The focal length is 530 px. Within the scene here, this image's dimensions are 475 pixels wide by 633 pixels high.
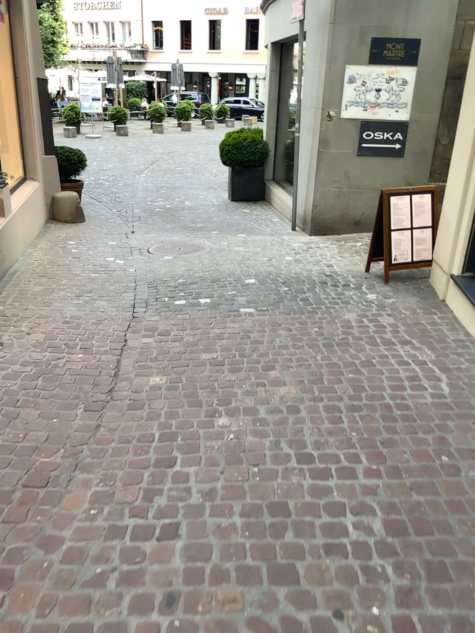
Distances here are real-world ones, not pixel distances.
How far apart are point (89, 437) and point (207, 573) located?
1.03 metres

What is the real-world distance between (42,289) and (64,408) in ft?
6.93

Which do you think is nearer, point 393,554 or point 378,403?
point 393,554

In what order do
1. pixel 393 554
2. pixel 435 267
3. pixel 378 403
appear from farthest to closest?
pixel 435 267
pixel 378 403
pixel 393 554

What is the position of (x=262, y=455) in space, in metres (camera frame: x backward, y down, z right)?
(-2.43, 0.67, 0.12)

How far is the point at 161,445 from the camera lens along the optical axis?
8.24ft

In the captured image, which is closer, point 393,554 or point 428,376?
point 393,554

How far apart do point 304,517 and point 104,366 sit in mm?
1735

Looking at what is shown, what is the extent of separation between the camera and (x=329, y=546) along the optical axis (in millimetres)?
1901

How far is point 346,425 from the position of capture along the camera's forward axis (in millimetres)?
2643

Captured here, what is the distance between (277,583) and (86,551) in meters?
0.69

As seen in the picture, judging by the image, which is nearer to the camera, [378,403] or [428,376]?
[378,403]

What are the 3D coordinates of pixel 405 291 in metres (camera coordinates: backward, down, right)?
(-4.66, -0.16, 1.50)

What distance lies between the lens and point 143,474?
2295 mm

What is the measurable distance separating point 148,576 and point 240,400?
1236 millimetres

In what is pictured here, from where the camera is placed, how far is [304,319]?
4.06 metres

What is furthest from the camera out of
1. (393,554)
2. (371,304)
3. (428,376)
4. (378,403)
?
(371,304)

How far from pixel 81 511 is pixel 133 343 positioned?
168 centimetres

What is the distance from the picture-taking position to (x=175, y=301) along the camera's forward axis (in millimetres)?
4469

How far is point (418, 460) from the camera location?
2.36 m

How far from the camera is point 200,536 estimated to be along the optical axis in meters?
1.95

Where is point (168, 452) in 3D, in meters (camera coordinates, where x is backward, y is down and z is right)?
(-2.45, 0.67, -0.32)

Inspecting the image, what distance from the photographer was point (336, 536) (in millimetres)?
1946
